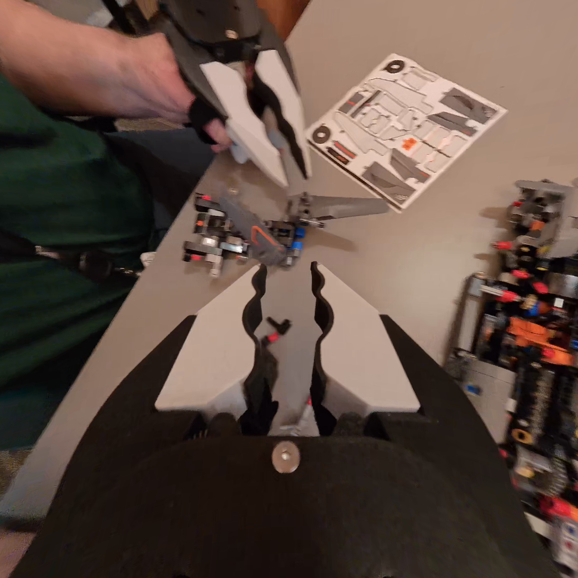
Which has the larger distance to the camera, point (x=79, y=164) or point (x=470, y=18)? Point (x=470, y=18)
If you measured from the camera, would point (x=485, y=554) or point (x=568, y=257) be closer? Point (x=485, y=554)
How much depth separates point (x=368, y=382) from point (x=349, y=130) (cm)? 21 centimeters
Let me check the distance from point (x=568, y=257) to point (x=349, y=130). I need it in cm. 23 centimeters
